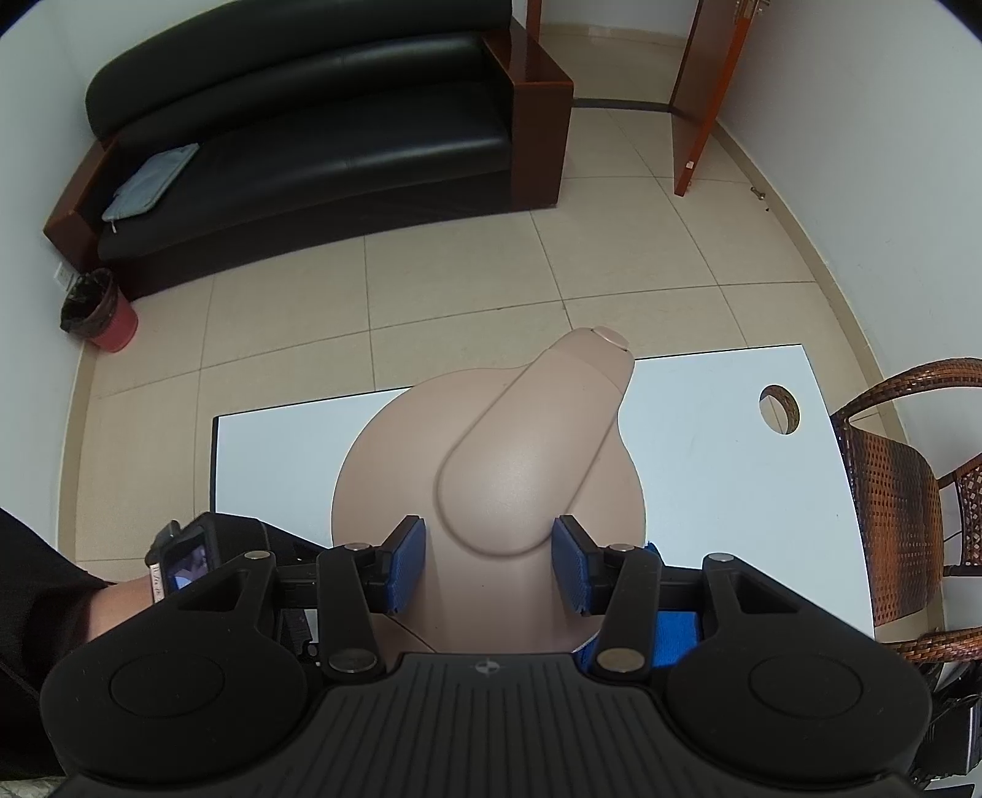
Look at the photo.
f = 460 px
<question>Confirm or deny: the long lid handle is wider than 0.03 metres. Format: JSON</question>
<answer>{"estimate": true}</answer>
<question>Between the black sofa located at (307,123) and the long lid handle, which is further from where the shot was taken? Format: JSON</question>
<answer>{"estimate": "black sofa"}</answer>
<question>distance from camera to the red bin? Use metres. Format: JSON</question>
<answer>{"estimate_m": 1.21}</answer>
